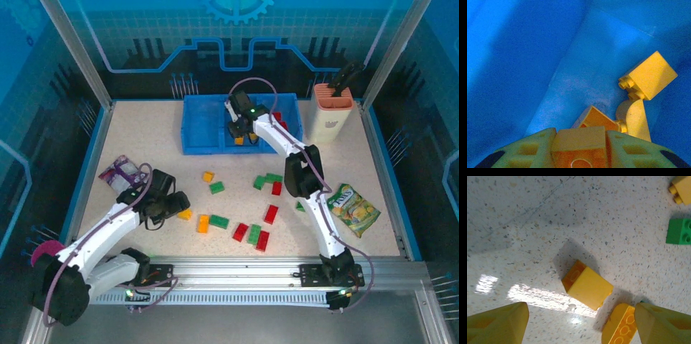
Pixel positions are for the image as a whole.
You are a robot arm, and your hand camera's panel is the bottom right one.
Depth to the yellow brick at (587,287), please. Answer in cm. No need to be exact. 13 cm
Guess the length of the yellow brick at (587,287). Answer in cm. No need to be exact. 5 cm
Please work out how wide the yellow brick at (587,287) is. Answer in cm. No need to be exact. 3 cm
